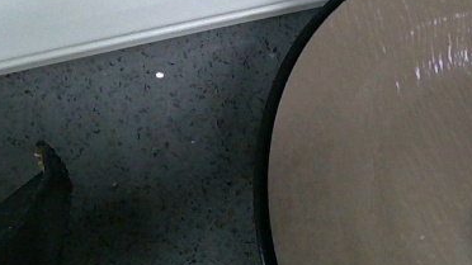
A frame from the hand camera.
Does the plate at pixel 448,61 appear on the left or right relative to the tool tip? Answer in a sentence.
With respect to the fingers, the plate at pixel 448,61 is located on the right.
How far forward of the tool tip is the plate at pixel 448,61, along the tool axis, in m? Answer in a sentence.
Along where the gripper points, the separation between its tips and the plate at pixel 448,61 is 0.113 metres.
